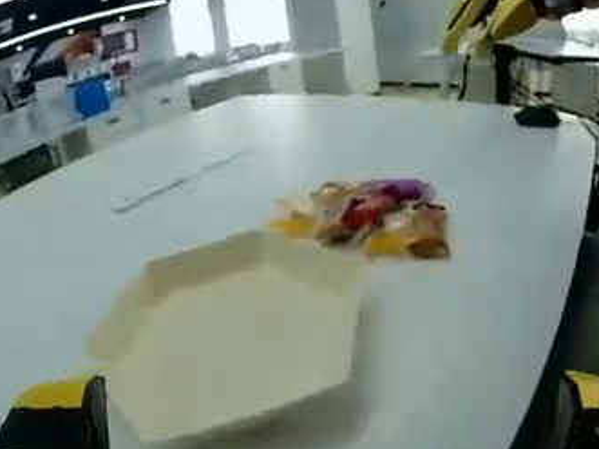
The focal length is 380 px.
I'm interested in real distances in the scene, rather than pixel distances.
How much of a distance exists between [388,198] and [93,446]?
14.78 inches

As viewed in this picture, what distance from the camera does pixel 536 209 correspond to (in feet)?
1.202

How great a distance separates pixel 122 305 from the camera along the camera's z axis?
290 mm

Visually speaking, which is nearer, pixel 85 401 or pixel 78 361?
pixel 85 401

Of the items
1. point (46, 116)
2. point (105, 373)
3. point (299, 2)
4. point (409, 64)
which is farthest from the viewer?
point (409, 64)

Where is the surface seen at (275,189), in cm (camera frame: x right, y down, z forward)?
(-3.3, -4.9, 53.0)

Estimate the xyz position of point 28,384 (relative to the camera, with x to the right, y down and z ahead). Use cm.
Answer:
(-24.1, 14.0, 25.2)

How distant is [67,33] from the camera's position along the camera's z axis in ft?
17.711

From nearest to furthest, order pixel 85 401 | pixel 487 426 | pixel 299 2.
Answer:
1. pixel 85 401
2. pixel 487 426
3. pixel 299 2

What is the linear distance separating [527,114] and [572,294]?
18.91 inches

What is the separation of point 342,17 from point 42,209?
4.201m

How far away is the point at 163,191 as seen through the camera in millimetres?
606

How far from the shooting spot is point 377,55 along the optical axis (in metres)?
4.899

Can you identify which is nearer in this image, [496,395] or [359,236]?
[496,395]

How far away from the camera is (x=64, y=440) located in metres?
0.068

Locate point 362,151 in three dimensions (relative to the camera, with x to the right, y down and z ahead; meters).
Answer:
(0.102, -0.119, 0.609)

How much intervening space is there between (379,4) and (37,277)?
5334 millimetres

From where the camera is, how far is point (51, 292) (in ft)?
1.248

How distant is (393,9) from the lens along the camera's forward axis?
4.449 m

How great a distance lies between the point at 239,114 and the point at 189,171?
459 mm

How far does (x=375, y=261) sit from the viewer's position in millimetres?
341

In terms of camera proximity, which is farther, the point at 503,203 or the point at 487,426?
the point at 503,203

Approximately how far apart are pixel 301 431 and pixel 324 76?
4.550 metres
